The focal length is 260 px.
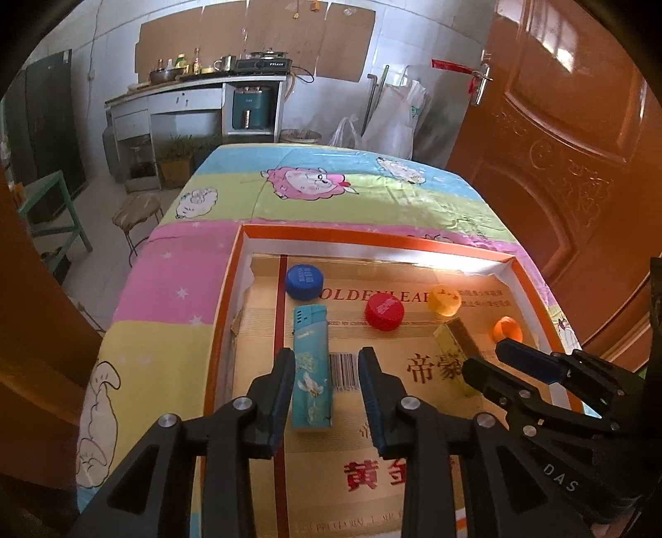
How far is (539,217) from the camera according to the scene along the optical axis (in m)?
0.485

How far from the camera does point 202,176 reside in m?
0.317

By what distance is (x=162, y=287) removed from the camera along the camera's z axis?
0.590ft

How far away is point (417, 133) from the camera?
4.235ft

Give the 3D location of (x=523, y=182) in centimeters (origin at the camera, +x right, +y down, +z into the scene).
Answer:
(55.9, -30.6, 52.0)

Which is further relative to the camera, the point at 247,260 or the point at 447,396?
the point at 247,260

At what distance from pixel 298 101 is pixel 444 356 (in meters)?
1.900

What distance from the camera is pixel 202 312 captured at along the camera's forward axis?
0.571 feet

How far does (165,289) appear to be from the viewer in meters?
0.179

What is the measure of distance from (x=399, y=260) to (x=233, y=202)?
7.83 inches

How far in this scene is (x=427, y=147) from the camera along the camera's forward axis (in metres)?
1.272

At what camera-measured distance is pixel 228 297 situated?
0.526ft

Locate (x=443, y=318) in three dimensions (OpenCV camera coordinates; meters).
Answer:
(0.098, 0.025, 0.200)

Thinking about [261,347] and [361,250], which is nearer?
[261,347]

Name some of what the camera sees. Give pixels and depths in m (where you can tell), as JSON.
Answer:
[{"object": "wooden door", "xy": [579, 145]}, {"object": "red cap", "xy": [385, 313], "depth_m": 0.180}, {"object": "green table", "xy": [71, 208]}, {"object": "teal lighter", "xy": [311, 369], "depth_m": 0.144}, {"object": "blue cap", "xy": [304, 282], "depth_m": 0.190}, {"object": "yellow cap", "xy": [445, 300], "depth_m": 0.200}]

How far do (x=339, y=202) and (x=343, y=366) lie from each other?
214 millimetres

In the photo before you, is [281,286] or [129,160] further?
[129,160]

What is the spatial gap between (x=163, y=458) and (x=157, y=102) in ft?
5.703
